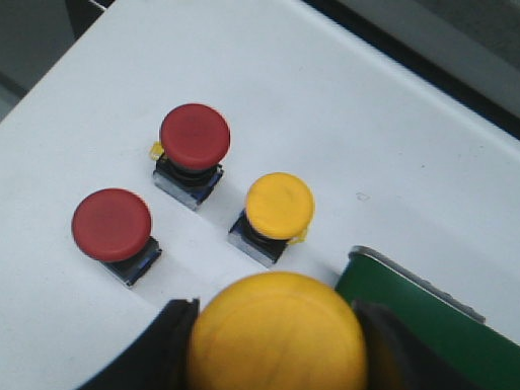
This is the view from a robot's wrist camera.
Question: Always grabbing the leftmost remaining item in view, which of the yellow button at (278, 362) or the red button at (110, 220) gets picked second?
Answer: The yellow button

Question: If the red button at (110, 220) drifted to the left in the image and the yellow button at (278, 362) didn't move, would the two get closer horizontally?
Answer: No

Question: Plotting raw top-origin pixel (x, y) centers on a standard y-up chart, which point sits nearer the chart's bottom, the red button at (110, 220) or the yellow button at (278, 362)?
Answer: The red button

